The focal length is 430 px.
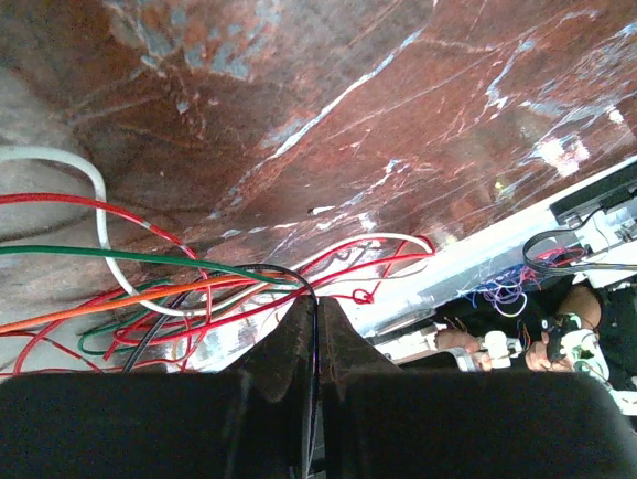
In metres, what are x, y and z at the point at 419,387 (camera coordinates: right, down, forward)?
(0.008, 0.011, 0.032)

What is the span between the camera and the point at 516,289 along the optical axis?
656mm

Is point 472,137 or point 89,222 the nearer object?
point 89,222

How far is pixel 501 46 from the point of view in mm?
96

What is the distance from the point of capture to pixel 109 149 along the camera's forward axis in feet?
0.26

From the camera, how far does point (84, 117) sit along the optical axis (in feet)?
0.23

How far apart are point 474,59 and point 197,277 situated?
12.0 centimetres

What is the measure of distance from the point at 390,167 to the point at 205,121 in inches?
2.72

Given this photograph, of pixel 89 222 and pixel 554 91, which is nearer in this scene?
pixel 89 222

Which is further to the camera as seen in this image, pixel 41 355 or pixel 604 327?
pixel 604 327

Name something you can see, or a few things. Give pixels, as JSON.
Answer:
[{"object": "bundled wires", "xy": [131, 281]}]

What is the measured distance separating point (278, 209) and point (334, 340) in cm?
5.1

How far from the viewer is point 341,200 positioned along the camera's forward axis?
146 millimetres

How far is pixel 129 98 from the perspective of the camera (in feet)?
0.23

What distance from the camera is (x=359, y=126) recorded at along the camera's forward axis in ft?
0.34

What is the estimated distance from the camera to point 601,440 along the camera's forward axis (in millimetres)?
29

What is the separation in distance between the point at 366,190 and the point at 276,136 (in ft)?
0.19

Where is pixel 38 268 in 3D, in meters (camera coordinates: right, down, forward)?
(-0.072, 0.008, 0.110)
